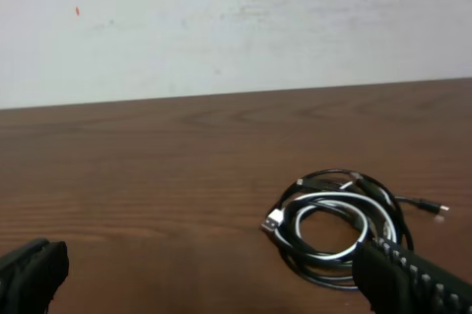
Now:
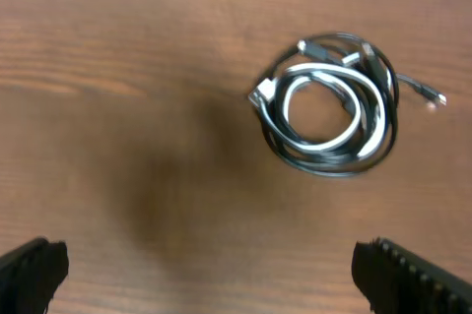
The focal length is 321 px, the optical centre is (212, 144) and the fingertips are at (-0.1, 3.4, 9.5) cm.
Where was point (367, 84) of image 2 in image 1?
[366, 200]
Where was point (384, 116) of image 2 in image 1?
[393, 224]
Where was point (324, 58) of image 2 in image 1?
[323, 188]
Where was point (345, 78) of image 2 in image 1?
[345, 199]
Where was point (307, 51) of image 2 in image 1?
[306, 185]
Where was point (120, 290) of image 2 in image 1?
out of view
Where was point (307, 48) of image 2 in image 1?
[305, 182]
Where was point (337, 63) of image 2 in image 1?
[335, 190]
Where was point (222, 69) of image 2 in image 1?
[234, 210]
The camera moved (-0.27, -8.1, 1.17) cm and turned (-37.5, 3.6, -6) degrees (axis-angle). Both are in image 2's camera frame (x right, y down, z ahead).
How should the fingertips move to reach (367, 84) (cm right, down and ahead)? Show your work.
In image 1: (366, 200)
Lens distortion: small
Without the rotation = (366, 200) rotated by (37.5, -3.6, 6) degrees = (359, -5)
Parallax in y = -5 - 84 = -89 px
Pixels from centre = -5 - 144 = -149 px
Depth = (focal length * move down - pixels from centre * move ahead) / parallax = (321 * (-8.1) - (-149) * 1.17) / (-89) = (-2600.1 - (-174.33)) / (-89) = -2425.77 / (-89) = 27.3 cm
Right of the camera = (x - centre x) * depth / focal length = (367 - 212) * 27.3 / 321 = 13.2 cm
Down from the camera = (y - centre y) * depth / focal length = (84 - 144) * 27.3 / 321 = -5.1 cm
From the fingertips = (right, down, depth) - fingertips = (13.2, -5.1, 27.3) - (-0.1, 3.4, 9.5) = (13.3, -8.5, 17.8) cm
Between the fingers? no
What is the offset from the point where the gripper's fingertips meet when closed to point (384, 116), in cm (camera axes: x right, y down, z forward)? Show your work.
In image 1: (393, 224)
Lens distortion: small
Without the rotation = (393, 224) rotated by (37.5, -3.6, 6) degrees = (375, 24)
Parallax in y = 24 - 116 = -92 px
Pixels from centre = 24 - 144 = -120 px
Depth = (focal length * move down - pixels from centre * move ahead) / parallax = (321 * (-8.1) - (-120) * 1.17) / (-92) = (-2600.1 - (-140.4)) / (-92) = -2459.7 / (-92) = 26.7 cm
Right of the camera = (x - centre x) * depth / focal length = (384 - 212) * 26.7 / 321 = 14.3 cm
Down from the camera = (y - centre y) * depth / focal length = (116 - 144) * 26.7 / 321 = -2.3 cm
From the fingertips = (right, down, depth) - fingertips = (14.3, -2.3, 26.7) - (-0.1, 3.4, 9.5) = (14.4, -5.7, 17.2) cm
Between the fingers? no
